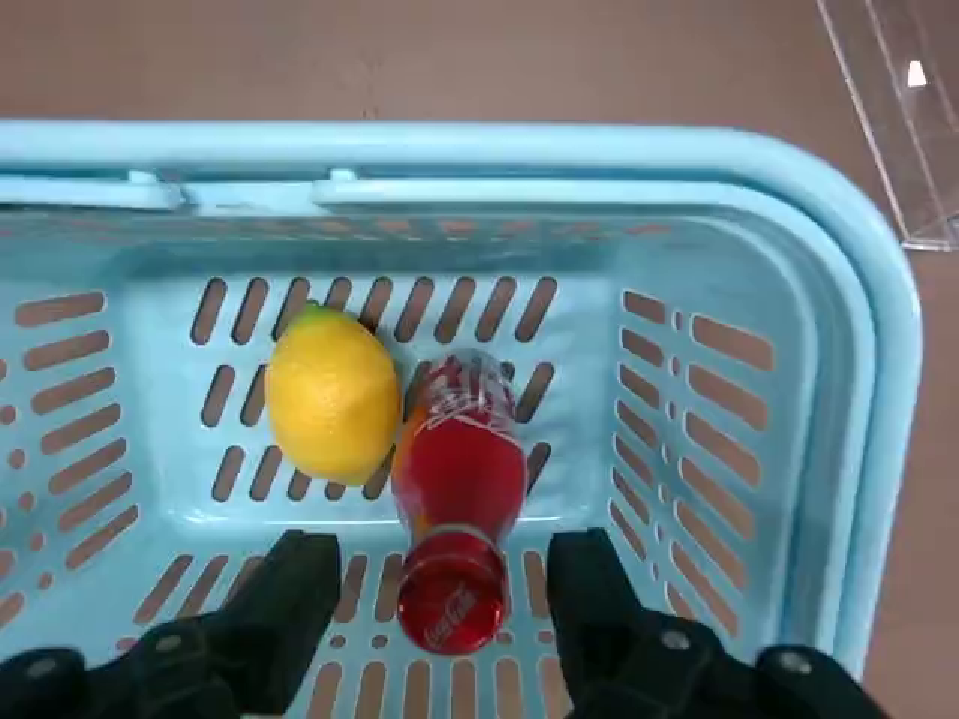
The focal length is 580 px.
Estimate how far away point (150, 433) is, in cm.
31.7
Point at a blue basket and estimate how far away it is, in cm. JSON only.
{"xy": [705, 315], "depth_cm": 20.8}
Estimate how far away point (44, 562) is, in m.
0.251
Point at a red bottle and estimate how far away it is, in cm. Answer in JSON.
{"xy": [457, 465], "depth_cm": 19.5}
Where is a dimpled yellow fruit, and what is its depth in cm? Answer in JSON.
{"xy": [331, 375], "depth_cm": 26.3}
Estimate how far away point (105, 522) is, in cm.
28.8
